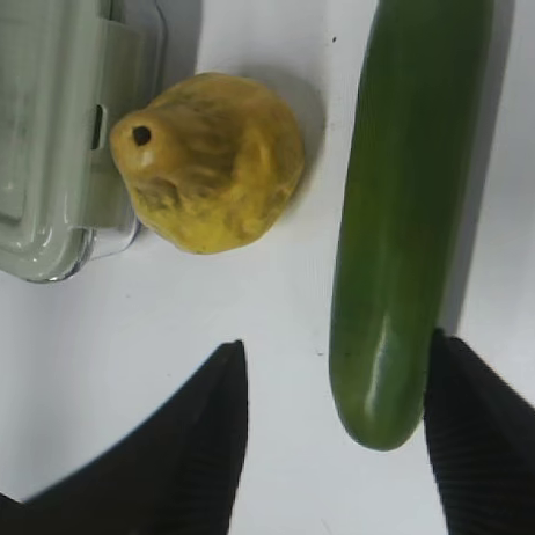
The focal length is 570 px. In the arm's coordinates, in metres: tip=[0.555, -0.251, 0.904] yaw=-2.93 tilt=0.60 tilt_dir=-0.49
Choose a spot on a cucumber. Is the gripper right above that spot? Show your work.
Cucumber: at (425, 57)
Going straight down, the gripper lands at: (445, 317)
Error right in the picture ≈ -0.003 m
Error up in the picture ≈ 0.086 m
Picture right, in the arm's axes = (cos(yaw), sin(yaw)) = (cos(-2.93), sin(-2.93)) = (-0.978, -0.210)
Picture up, in the arm's axes = (-sin(yaw), cos(yaw)) = (0.210, -0.978)
Move = error right × picture right + error up × picture up = -0.003 × (-0.978, -0.210) + 0.086 × (0.210, -0.978) = (0.021, -0.083) m
New position = tip + move = (0.555, -0.251) + (0.021, -0.083) = (0.576, -0.334) m
Length of the move = √(0.021² + (-0.083)²) = 0.086 m
Lined up (within 0.02 m)? 0.086 ≥ 0.02, so no
